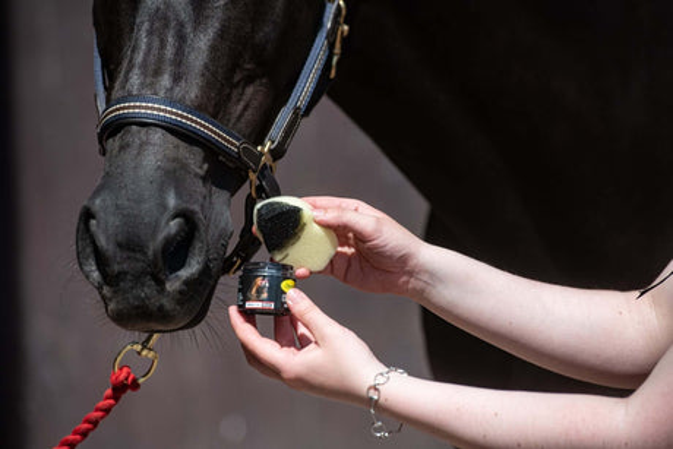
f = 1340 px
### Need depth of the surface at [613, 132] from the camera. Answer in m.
approx. 1.662m

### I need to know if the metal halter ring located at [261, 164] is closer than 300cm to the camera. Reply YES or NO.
YES

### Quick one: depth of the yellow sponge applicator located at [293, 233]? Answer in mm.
approx. 1314mm

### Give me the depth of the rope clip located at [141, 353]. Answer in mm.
approx. 1325mm

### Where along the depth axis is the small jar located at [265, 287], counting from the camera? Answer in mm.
approx. 1275mm

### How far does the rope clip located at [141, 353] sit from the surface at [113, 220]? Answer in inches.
approx. 5.4in

